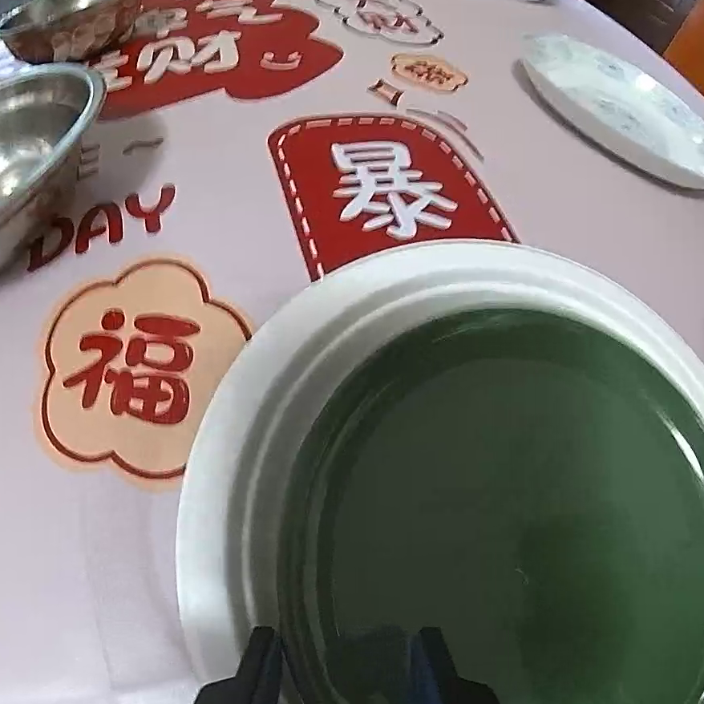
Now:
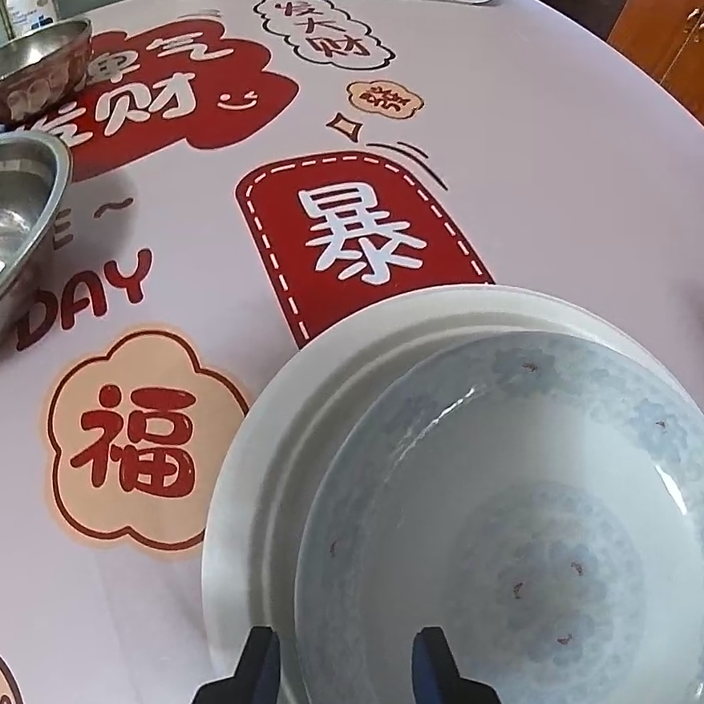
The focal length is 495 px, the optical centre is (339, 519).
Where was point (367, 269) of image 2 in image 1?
[393, 222]
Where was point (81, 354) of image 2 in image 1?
[90, 278]
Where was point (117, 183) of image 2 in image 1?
[150, 124]
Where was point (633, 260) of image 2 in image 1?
[667, 252]
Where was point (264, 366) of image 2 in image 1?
[275, 304]
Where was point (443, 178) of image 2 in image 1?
[479, 149]
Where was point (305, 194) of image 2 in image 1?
[338, 148]
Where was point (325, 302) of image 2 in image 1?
[346, 249]
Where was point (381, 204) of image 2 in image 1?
[414, 165]
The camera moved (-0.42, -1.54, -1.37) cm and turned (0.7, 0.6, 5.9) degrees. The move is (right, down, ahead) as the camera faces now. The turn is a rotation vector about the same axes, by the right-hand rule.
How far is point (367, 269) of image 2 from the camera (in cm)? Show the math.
In image 1: (393, 222)
Lens distortion: too large to triangulate
Depth ≈ 19.6 cm
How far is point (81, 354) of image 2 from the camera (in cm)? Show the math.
In image 1: (90, 278)
Lens distortion: too large to triangulate
Depth ≈ 17.7 cm
